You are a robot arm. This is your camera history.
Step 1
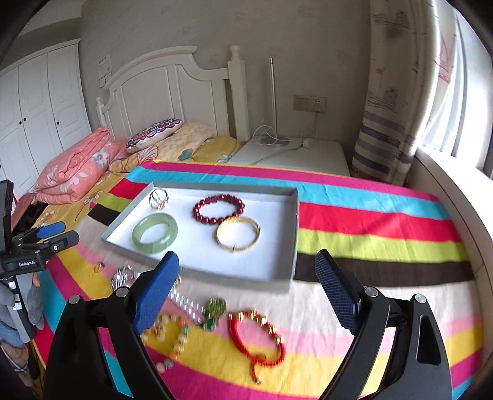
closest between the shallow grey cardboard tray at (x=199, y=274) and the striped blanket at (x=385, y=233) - the shallow grey cardboard tray
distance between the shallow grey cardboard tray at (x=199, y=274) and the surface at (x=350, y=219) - 9.3 inches
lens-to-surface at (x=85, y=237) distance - 11.0 inches
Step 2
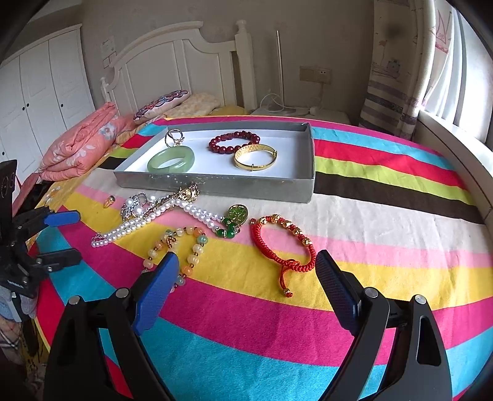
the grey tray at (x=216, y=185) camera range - 8.4 inches
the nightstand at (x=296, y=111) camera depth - 34.5 inches
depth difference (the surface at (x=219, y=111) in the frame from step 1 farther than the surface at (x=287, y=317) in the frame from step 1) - 33.7 inches
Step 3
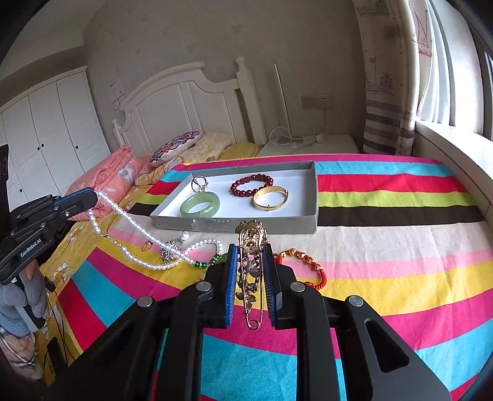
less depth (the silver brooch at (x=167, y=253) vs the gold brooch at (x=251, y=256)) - the gold brooch
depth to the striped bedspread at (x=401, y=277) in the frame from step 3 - 5.8 inches
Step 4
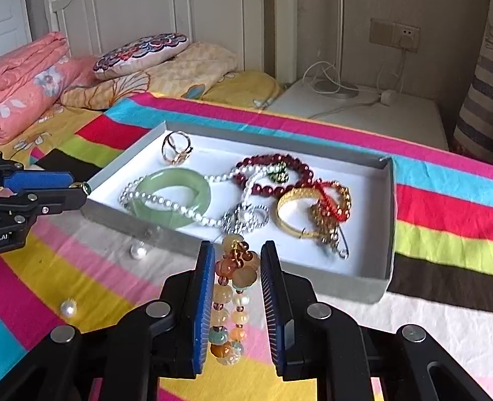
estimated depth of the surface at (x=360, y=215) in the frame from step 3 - 9.6 inches
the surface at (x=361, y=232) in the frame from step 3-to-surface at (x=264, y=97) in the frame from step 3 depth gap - 31.4 inches
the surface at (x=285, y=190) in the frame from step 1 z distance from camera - 12.0 inches
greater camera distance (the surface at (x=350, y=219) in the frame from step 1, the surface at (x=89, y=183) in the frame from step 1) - the surface at (x=89, y=183) in the frame from step 1
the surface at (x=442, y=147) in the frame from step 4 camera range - 26.2 inches
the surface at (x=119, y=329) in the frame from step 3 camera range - 1.7 inches
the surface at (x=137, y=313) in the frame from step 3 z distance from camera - 2.1 inches
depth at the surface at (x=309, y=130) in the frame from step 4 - 16.7 inches
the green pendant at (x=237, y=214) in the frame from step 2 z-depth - 7.4 inches
